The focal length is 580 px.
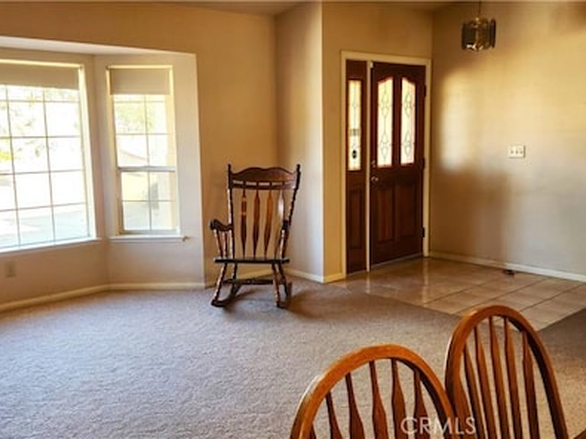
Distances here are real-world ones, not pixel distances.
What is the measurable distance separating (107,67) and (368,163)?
2.34 m

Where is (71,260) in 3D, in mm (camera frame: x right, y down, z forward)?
(-1737, 321, 4568)

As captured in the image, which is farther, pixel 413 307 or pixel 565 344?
pixel 413 307

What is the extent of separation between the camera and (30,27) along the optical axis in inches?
151

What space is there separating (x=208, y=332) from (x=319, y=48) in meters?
2.43

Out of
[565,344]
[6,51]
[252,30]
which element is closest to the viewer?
[565,344]

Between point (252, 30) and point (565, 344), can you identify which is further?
point (252, 30)

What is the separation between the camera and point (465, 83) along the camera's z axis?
17.9ft

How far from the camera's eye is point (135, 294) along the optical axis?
15.2 ft

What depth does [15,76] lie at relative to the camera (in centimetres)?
421

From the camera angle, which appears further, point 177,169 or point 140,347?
point 177,169

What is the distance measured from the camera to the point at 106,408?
108 inches

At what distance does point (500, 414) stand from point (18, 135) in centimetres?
402

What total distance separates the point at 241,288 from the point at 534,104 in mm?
2956

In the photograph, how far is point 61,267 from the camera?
14.8 ft

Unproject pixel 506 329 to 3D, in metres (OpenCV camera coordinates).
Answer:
(0.52, 0.27, 1.42)

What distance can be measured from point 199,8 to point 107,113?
1100mm

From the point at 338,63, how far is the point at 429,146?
1.52 meters

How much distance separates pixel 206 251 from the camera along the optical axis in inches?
191

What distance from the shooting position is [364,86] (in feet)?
16.6

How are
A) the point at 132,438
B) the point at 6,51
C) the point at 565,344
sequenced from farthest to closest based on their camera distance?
the point at 6,51, the point at 565,344, the point at 132,438

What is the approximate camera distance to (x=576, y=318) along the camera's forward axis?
3935 mm

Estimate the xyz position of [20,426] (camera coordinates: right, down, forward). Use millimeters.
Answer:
(-1214, 921, 2587)
